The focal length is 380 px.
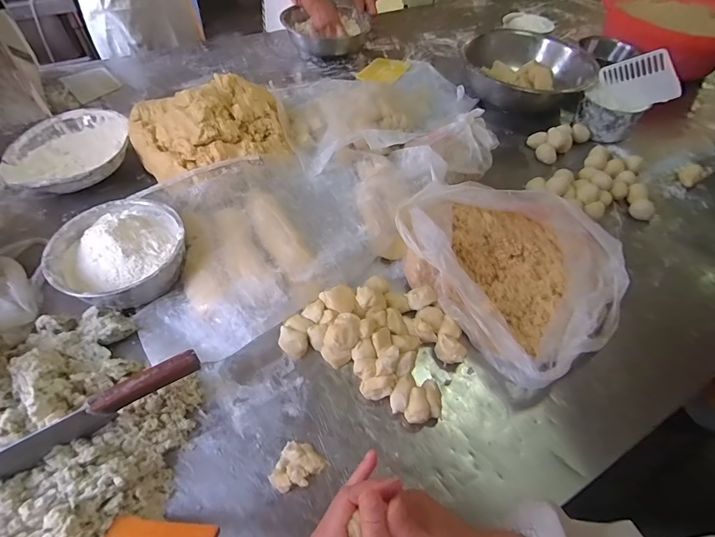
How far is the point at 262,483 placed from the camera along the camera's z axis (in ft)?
1.525

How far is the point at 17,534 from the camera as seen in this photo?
1.288ft

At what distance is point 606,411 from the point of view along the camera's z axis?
517 mm

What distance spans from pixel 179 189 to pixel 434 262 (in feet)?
1.546

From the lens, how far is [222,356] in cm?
55.8

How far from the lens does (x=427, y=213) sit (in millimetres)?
637

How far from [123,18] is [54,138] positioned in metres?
0.741

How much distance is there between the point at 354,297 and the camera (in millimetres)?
582

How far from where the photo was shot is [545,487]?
47.2 centimetres

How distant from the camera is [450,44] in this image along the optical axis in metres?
1.236

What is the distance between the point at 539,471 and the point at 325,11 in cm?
124.4

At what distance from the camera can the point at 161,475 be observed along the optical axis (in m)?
0.455

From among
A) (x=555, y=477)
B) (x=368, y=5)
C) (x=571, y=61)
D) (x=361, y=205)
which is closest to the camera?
(x=555, y=477)

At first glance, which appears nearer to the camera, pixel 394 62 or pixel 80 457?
pixel 80 457

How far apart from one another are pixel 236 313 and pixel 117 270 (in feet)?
0.636

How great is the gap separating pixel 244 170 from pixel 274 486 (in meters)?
0.538

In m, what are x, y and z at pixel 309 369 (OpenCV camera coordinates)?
(-0.070, 0.148, 0.547)

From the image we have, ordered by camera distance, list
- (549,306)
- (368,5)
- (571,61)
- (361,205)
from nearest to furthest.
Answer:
1. (549,306)
2. (361,205)
3. (571,61)
4. (368,5)

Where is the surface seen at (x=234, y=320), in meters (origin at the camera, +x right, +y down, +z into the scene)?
(-0.182, 0.077, 0.553)

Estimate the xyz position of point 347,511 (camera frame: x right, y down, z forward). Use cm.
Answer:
(-0.8, 20.1, 31.1)

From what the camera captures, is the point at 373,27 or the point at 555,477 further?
the point at 373,27

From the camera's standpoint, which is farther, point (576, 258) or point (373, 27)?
point (373, 27)

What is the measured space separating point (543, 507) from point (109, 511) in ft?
1.469
